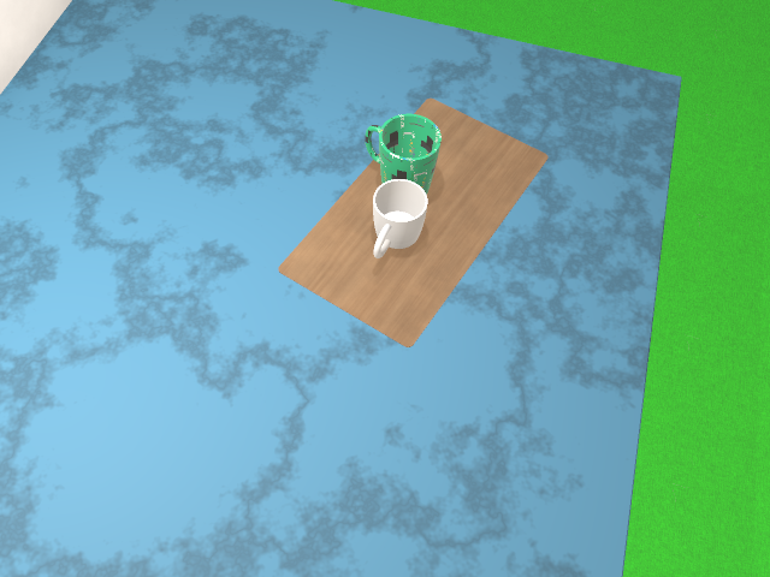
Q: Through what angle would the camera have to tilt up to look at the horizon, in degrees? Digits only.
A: 58
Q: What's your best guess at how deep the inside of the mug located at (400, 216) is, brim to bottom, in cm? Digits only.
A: 6.7
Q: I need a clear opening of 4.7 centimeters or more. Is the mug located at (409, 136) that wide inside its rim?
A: yes
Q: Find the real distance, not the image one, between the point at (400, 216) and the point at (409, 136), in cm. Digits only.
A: 12.5
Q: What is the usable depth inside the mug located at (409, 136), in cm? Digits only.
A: 10.7
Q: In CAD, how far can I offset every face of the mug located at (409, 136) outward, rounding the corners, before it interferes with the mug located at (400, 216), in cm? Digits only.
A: 0.7
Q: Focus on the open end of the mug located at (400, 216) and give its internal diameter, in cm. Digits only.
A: 7.3
